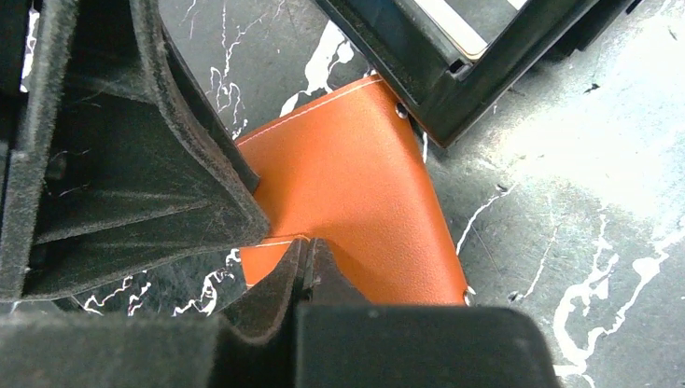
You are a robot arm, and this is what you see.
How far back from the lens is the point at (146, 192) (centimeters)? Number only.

10.8

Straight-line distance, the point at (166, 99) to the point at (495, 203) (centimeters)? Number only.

12.0

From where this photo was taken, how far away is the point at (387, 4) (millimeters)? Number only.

122

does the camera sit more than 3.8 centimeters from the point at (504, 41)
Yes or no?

yes

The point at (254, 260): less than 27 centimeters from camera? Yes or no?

yes

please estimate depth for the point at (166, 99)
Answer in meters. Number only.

0.080

